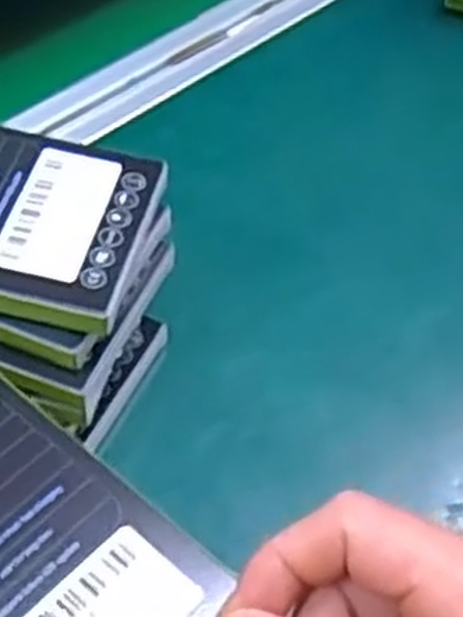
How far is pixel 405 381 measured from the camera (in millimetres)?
433

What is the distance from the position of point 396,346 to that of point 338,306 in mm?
32

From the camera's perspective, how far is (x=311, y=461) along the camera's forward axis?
398 mm

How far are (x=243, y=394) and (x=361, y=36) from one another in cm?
26.5

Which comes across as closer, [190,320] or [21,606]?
[21,606]

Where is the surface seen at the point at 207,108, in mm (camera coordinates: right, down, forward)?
(-13, -106, 534)

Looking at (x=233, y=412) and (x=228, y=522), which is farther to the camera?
(x=233, y=412)

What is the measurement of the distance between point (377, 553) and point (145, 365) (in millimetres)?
189

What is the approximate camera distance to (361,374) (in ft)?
1.42

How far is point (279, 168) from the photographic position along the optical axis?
52.0 cm

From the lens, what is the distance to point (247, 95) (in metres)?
0.55

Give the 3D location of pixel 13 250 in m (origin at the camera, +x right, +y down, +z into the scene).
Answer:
(-0.075, -0.020, 0.338)

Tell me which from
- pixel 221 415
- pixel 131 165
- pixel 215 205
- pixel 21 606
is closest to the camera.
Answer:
pixel 21 606

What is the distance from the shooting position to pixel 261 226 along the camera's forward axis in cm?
48.5

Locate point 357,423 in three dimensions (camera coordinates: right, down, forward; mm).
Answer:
(52, 48, 413)

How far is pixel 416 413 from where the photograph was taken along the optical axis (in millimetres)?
421

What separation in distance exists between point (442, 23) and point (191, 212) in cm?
21.6

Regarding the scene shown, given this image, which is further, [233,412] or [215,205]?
[215,205]

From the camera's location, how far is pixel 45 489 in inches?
11.04

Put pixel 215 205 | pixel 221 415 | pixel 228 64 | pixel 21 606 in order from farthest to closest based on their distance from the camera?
pixel 228 64
pixel 215 205
pixel 221 415
pixel 21 606

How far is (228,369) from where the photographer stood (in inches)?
16.83

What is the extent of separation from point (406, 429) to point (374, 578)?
18.1 centimetres

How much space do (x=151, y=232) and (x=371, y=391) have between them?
12.4 cm
